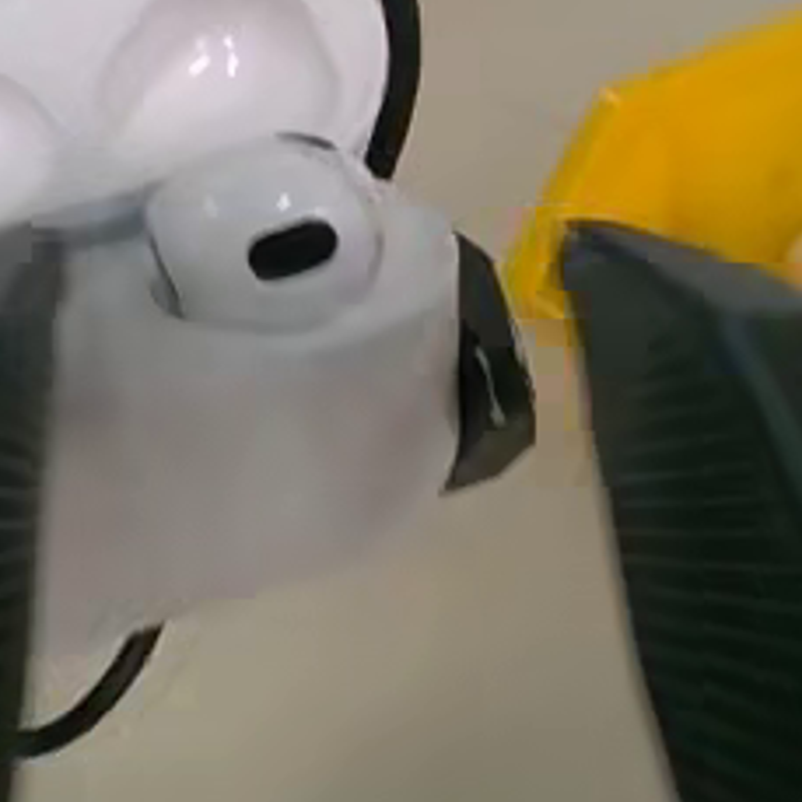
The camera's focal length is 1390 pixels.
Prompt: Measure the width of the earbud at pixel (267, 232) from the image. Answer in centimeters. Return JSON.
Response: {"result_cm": 1.8}

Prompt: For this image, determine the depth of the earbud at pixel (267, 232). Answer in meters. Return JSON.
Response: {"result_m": 0.105}

